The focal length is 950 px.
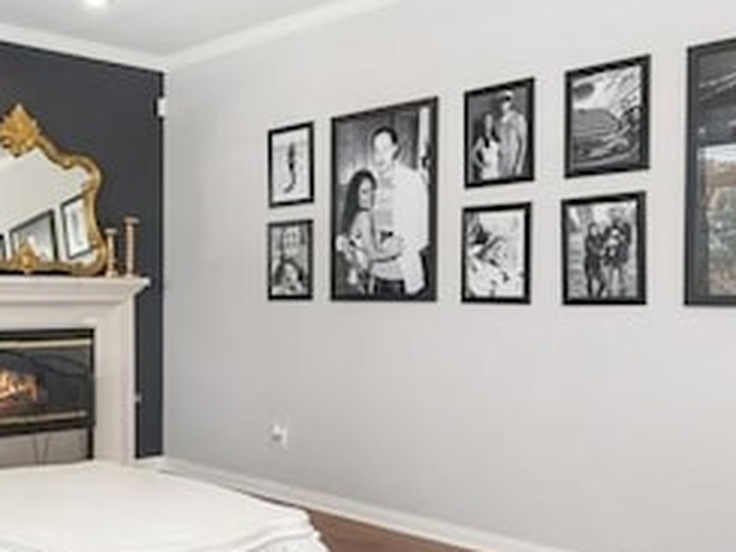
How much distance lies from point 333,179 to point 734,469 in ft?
7.76

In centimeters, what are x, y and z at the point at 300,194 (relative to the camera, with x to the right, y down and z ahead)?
(-39, -44, 526)

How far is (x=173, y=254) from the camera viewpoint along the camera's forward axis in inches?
238

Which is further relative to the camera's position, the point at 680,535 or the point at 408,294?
the point at 408,294

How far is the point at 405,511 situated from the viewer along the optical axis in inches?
186

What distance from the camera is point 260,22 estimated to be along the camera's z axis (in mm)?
5396

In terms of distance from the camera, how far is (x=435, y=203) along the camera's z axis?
4.67 m

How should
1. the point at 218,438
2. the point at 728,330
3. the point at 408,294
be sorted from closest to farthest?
the point at 728,330 < the point at 408,294 < the point at 218,438

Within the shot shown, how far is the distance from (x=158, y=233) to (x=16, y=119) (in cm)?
123

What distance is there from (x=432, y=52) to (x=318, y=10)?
818 millimetres

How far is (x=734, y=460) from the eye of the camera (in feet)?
12.3

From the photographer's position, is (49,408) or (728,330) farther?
(49,408)

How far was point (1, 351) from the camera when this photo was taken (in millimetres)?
5096

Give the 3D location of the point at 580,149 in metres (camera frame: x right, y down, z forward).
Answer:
(0.84, -0.52, 4.18)

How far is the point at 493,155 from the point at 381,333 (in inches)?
41.1

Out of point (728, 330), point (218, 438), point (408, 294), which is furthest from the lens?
point (218, 438)

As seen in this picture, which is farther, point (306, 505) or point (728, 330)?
point (306, 505)

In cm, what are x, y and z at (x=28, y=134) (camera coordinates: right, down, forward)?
(-196, -82, 526)

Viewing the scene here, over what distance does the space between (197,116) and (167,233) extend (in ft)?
2.57

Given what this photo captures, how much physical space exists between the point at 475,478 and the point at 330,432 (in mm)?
926

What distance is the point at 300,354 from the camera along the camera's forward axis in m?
5.26

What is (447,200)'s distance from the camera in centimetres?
464

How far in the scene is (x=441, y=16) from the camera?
184 inches
